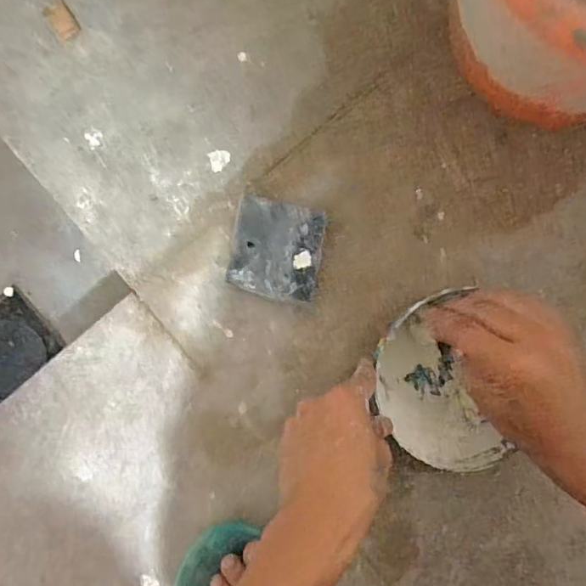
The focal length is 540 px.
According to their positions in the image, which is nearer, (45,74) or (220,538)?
(220,538)

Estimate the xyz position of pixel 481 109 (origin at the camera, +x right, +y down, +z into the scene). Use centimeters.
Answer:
(16.2, -15.6, 47.5)

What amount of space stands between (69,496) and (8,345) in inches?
7.34

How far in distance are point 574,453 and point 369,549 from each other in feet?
0.65

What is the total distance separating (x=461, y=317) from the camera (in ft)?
1.23

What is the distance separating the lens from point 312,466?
33.9cm

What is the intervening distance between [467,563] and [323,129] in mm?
395

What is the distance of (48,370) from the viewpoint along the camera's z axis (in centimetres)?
44.8

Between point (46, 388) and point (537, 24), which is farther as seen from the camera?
point (46, 388)

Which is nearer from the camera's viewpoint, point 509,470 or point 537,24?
point 537,24

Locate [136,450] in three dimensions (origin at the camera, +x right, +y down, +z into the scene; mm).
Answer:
(-134, 135, 451)

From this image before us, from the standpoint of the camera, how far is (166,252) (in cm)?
46.4

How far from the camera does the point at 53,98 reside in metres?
0.48

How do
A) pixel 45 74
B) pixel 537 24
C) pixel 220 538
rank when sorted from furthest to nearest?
pixel 45 74
pixel 220 538
pixel 537 24

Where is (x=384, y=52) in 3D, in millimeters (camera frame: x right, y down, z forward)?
(79, -208, 483)

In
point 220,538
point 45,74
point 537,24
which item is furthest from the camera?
point 45,74

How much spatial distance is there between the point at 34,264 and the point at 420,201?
1.277 ft

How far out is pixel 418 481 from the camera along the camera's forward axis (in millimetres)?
450

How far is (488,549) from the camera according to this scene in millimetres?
449

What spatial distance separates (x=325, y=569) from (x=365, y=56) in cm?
41.0

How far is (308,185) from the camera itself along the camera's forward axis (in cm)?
47.0

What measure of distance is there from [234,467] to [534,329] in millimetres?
261

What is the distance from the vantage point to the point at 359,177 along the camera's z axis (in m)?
0.47
